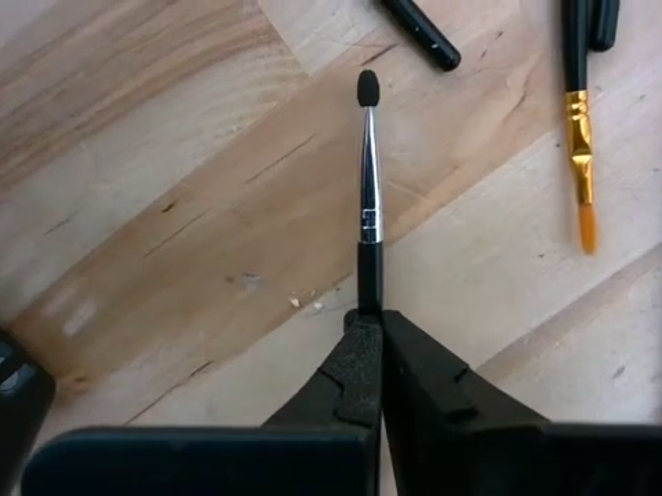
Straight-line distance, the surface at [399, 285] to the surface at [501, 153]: 4.1 cm.
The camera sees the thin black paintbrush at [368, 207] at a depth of 10.6 cm.
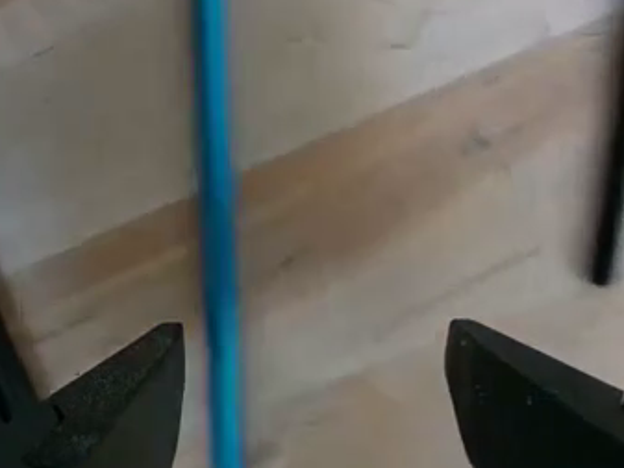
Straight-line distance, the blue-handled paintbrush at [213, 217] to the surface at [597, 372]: 8.3 cm.
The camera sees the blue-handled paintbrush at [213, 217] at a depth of 11.0 cm.
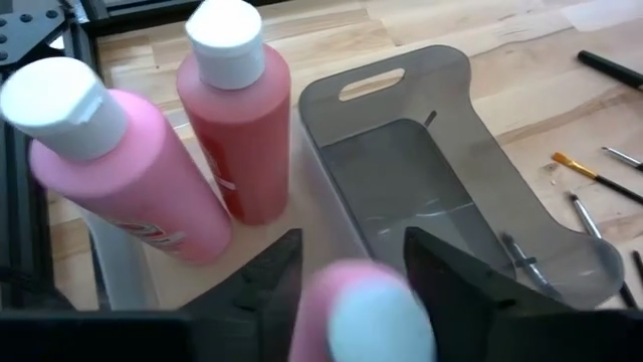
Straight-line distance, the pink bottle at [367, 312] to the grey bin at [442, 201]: 21.8 cm.
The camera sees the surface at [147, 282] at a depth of 23.5 cm.
